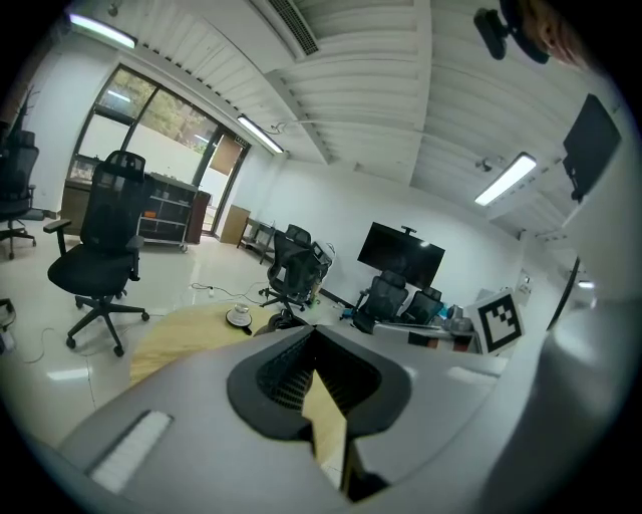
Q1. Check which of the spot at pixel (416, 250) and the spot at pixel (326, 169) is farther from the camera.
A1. The spot at pixel (326, 169)

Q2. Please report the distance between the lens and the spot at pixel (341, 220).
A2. 302 centimeters

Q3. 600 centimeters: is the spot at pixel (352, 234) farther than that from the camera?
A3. No

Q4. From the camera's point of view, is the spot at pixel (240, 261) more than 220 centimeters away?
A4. Yes

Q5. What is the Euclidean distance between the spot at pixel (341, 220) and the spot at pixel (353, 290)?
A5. 142 centimeters

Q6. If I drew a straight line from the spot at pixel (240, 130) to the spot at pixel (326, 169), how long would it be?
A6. 226 centimeters

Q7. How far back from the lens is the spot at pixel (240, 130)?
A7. 268 centimeters

